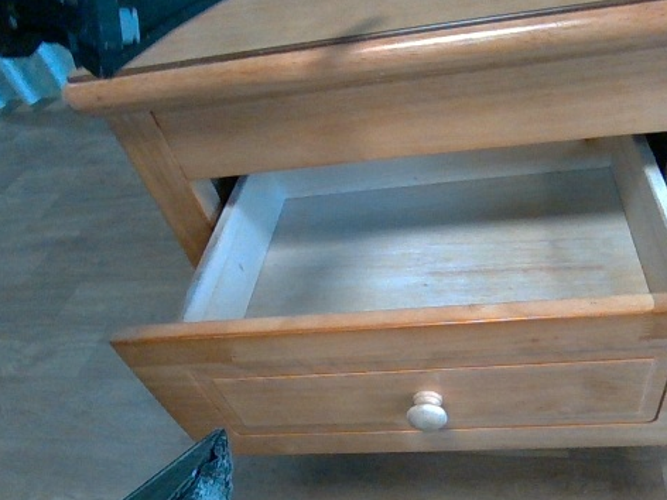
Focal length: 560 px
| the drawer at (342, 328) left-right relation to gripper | left |
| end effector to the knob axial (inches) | 7.3 |
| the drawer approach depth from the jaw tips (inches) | 7.4 |
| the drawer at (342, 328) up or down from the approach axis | down |
